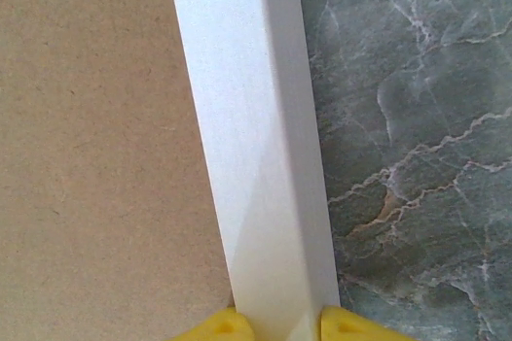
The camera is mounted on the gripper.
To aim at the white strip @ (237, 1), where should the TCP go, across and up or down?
It needs 1.1 cm left and 7.2 cm up.
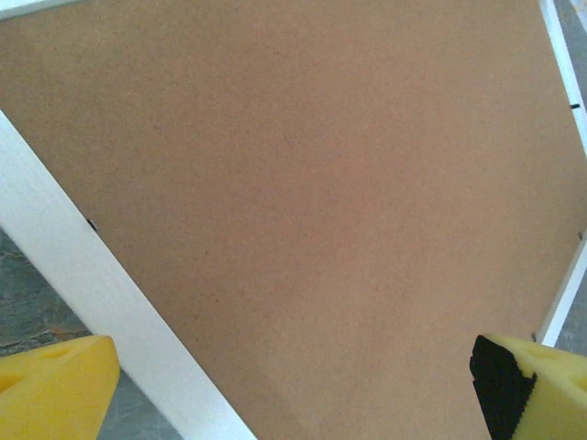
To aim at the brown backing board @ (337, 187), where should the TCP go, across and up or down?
It needs 2.3 cm right and 0.3 cm up.
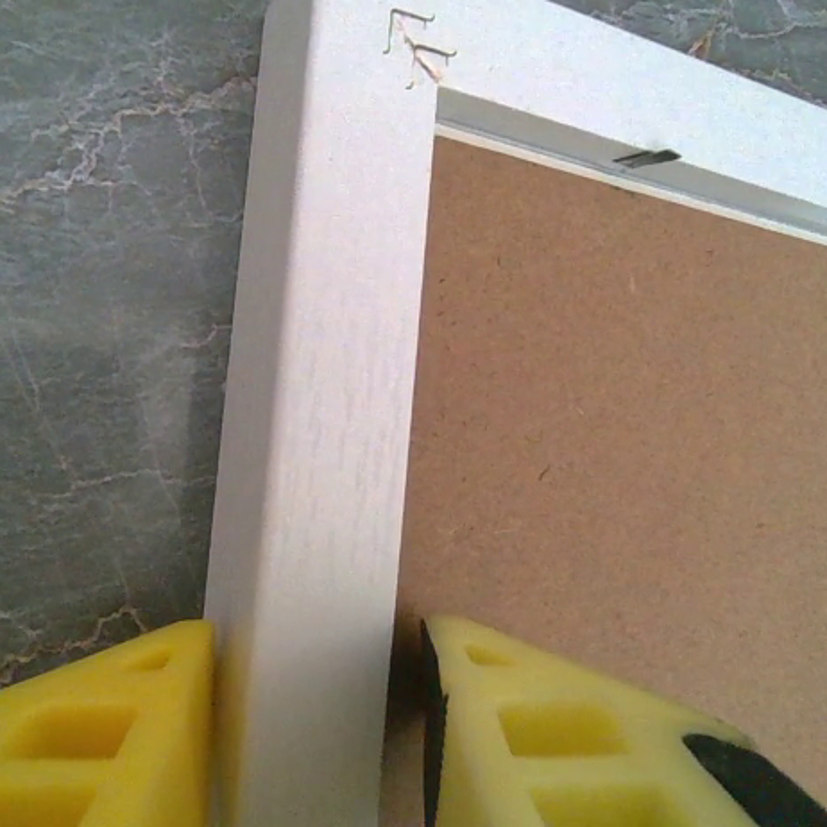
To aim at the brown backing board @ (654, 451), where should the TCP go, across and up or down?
It needs 5.7 cm right and 1.1 cm up.
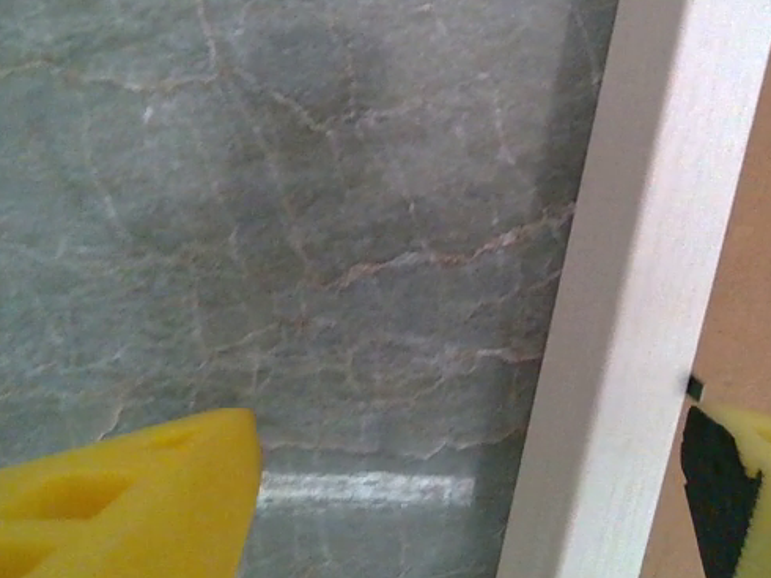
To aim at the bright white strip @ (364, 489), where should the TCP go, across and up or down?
It needs 2.2 cm left and 3.8 cm down.
